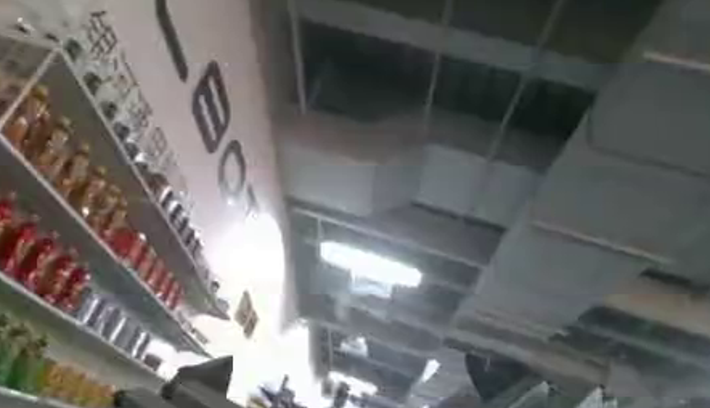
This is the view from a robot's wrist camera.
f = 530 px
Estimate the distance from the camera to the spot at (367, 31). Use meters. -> 3.77 m
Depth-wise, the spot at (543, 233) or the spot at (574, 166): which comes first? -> The spot at (574, 166)
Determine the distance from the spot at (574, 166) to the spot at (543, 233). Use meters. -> 1.19 m
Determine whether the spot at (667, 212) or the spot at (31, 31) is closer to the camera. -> The spot at (31, 31)
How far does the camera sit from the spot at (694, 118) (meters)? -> 2.71 m
